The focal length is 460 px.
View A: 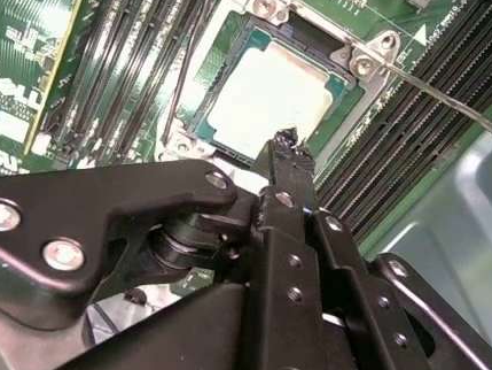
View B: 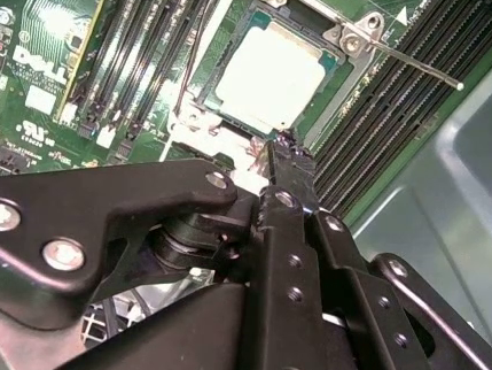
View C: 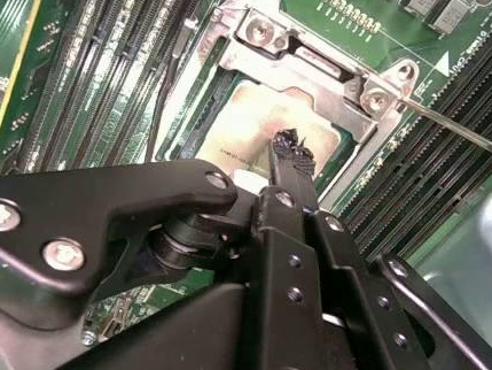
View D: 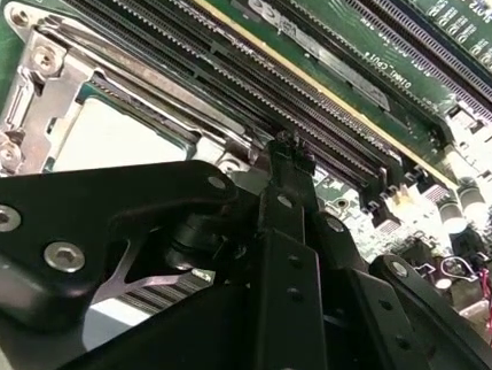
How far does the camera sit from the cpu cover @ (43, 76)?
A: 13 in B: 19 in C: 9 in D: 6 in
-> D
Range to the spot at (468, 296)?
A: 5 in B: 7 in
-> B
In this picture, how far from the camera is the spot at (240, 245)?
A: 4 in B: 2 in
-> A
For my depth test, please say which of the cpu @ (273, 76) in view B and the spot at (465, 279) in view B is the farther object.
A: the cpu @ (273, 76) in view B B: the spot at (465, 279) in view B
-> A
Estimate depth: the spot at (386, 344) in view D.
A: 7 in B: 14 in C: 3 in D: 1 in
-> C
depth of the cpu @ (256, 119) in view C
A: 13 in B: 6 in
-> B
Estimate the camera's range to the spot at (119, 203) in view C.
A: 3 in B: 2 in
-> A
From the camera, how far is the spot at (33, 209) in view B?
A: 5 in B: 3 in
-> B
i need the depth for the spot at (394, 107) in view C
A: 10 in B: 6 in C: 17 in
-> B
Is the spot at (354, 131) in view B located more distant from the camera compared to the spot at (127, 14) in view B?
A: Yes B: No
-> A
